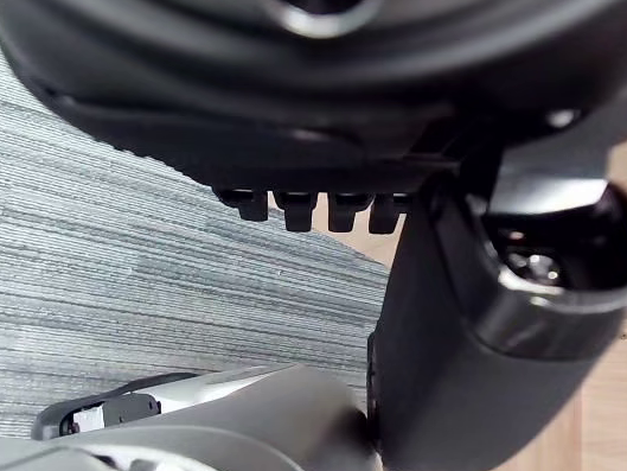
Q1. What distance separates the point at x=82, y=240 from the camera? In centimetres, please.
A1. 45.1 cm

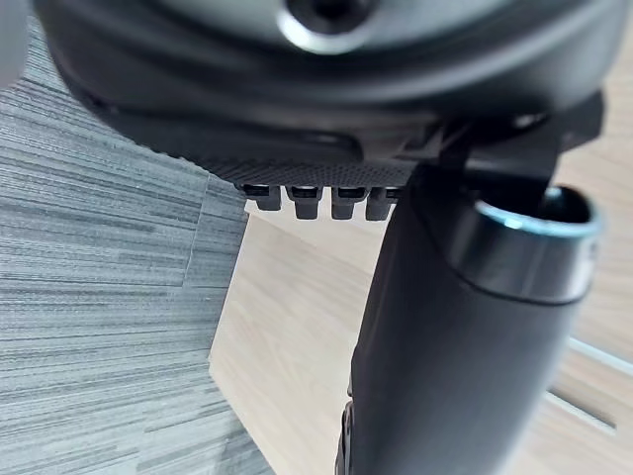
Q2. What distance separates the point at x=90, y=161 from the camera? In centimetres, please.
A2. 49.5 cm

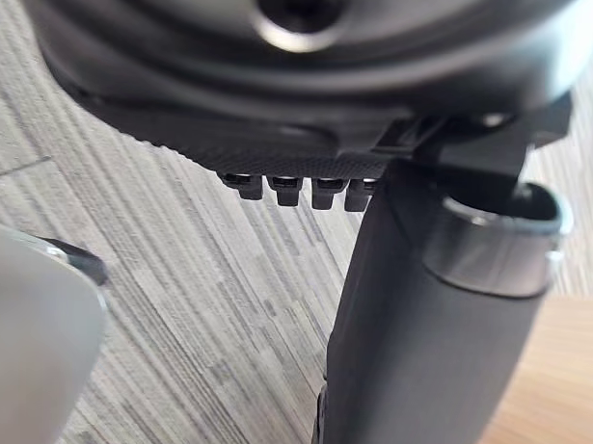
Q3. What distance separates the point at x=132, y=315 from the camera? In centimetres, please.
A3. 51.8 cm

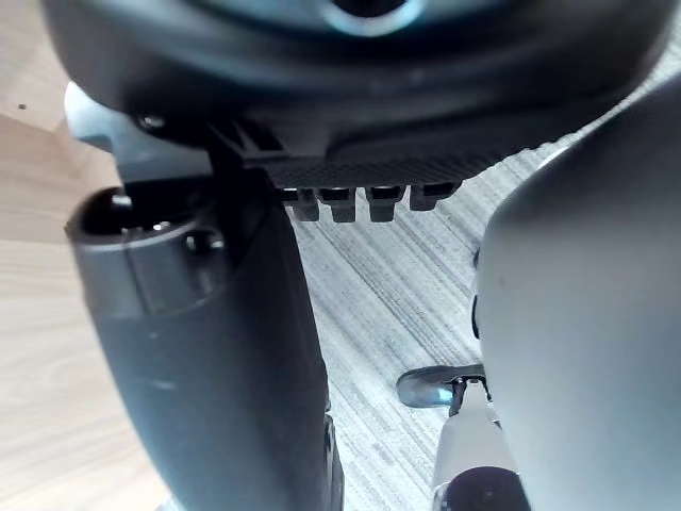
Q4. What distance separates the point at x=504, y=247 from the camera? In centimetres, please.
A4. 10.6 cm

